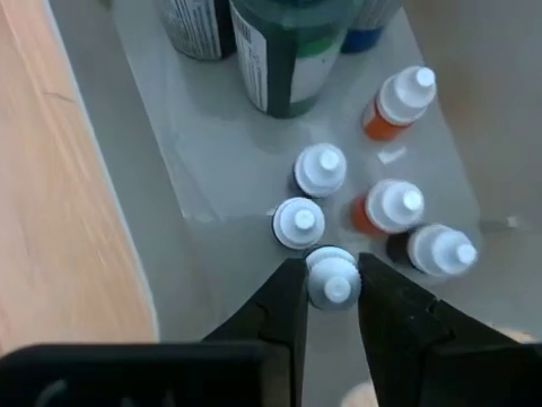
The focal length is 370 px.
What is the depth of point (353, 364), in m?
0.15
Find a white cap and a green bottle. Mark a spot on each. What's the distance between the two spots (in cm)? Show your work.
White cap: at (299, 224), depth ≈ 12.0 cm
Green bottle: at (289, 29), depth ≈ 9.5 cm
Offset across the image ≈ 5.2 cm
Depth offset = 12.0 - 9.5 = 2.5 cm
Total distance = √(offset across the image² + depth offset²) = √(5.2² + 2.5²) = 5.8 cm
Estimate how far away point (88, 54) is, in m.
0.11
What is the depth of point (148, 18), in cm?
15.7
